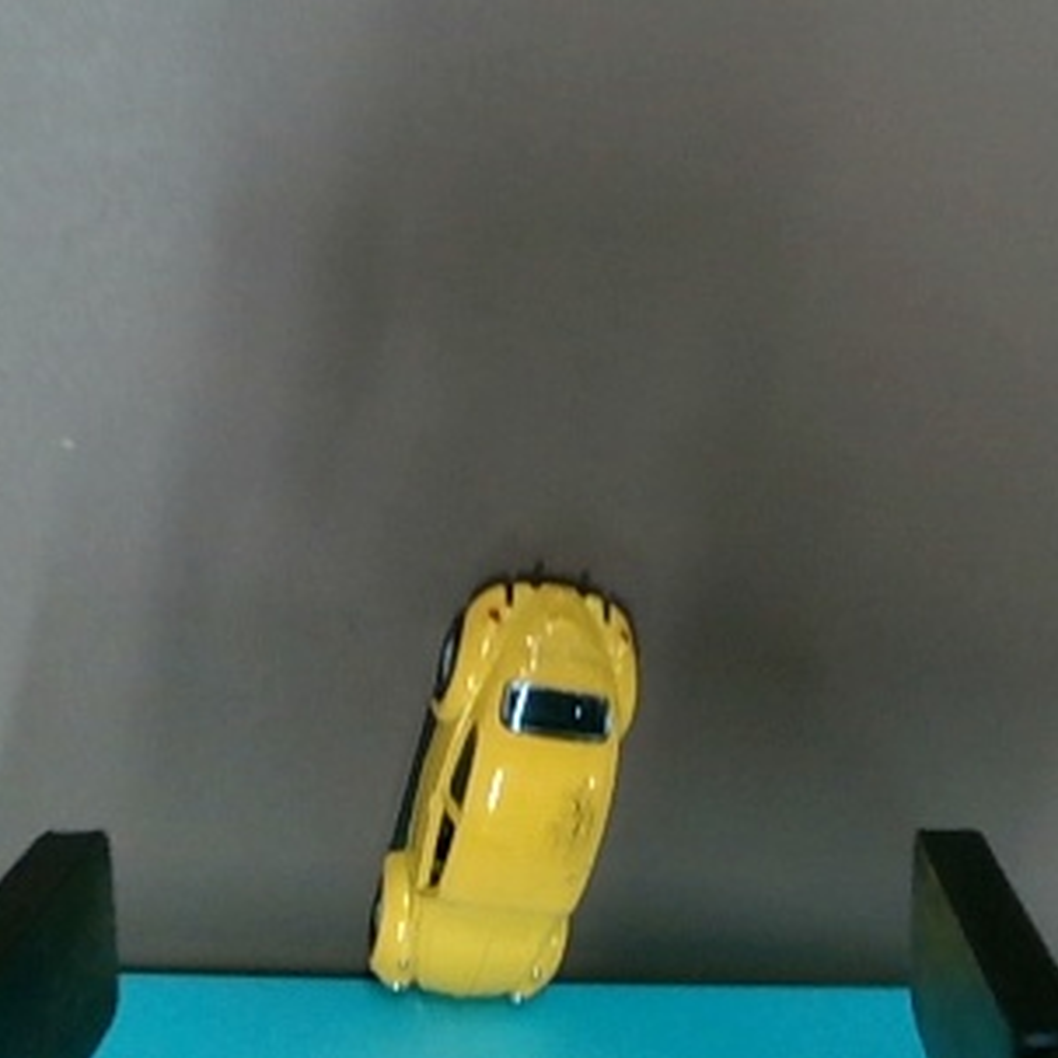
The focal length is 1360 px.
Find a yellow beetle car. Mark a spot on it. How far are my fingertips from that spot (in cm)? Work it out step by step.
Where the fingertips would meet: pixel (516, 854), depth ≈ 16.4 cm
Yellow beetle car: pixel (508, 797), depth ≈ 30.1 cm
Ahead = object depth − fingertip depth = 30.1 − 16.4 = 13.7 cm
Right of the fingertips ≈ -1.0 cm
Down from the fingertips ≈ 3.9 cm
Straight-line distance = √(ahead² + right² + down²) = √(13.7² + (-1.0)² + 3.9²) = 14.3 cm
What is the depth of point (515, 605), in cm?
31.9
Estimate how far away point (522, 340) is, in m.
0.32
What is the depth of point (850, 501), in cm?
34.7
